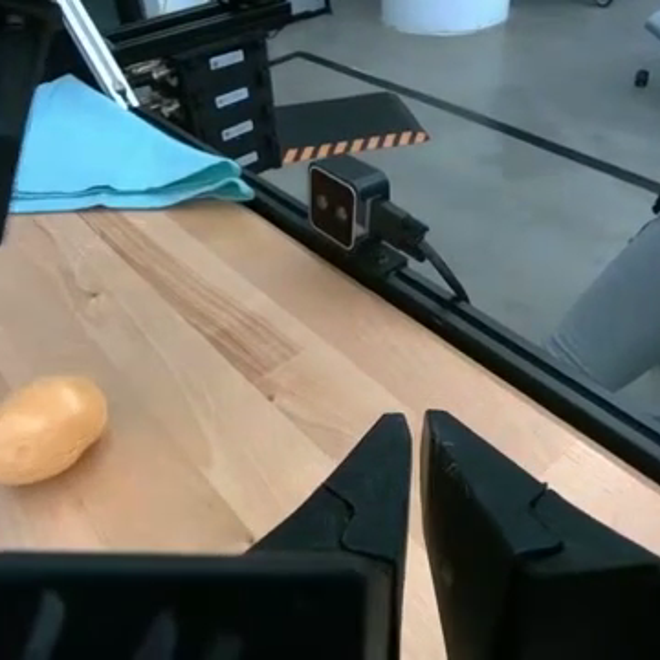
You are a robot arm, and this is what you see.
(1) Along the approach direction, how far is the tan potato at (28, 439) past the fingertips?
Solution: 11.5 cm.
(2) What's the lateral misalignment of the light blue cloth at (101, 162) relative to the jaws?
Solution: Left by 21.6 cm.
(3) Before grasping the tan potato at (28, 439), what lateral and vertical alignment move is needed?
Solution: Left by 14.6 cm and down by 6.6 cm.
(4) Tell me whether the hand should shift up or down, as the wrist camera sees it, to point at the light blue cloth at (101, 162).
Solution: Up.
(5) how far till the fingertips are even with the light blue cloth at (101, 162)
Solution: 38.6 cm.
